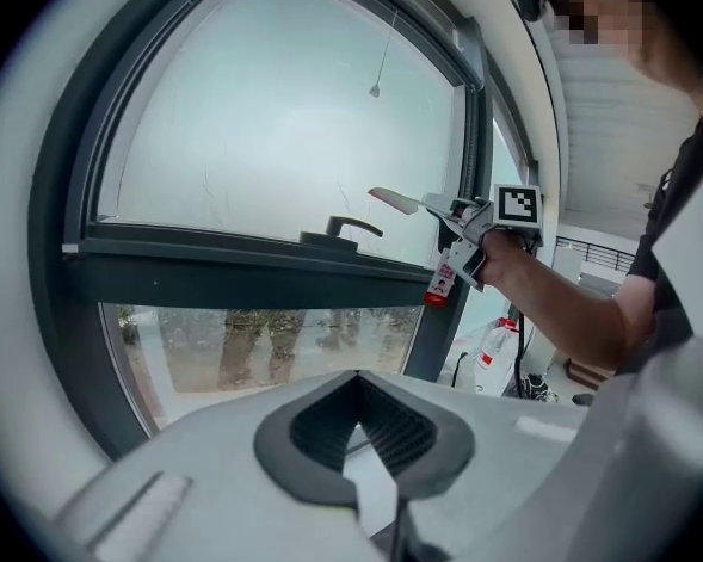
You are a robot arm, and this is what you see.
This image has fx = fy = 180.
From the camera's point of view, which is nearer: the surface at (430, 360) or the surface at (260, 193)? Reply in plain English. The surface at (260, 193) is nearer the lens.
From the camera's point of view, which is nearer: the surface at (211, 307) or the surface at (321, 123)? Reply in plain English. The surface at (211, 307) is nearer the lens.
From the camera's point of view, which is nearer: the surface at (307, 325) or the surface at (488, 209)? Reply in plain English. The surface at (488, 209) is nearer the lens.
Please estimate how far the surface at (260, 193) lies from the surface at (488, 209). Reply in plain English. approx 356 millimetres
